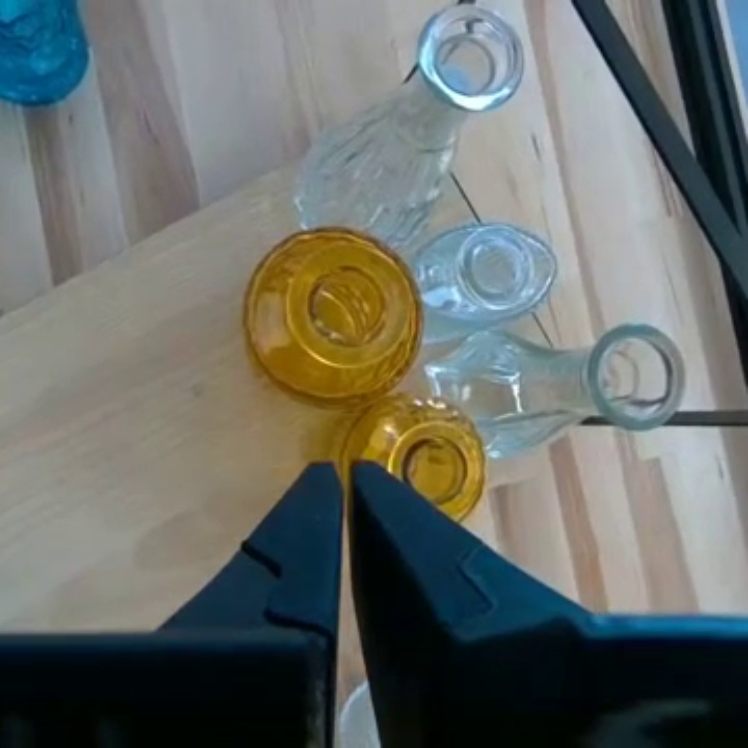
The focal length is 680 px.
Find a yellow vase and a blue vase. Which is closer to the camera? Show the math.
Yellow vase: pixel (333, 310), depth ≈ 25.1 cm
Blue vase: pixel (19, 34), depth ≈ 31.0 cm
Depths: 25.1 < 31.0
Answer: yellow vase
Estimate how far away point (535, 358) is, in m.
0.271
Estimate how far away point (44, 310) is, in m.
0.327
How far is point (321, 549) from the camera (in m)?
0.073
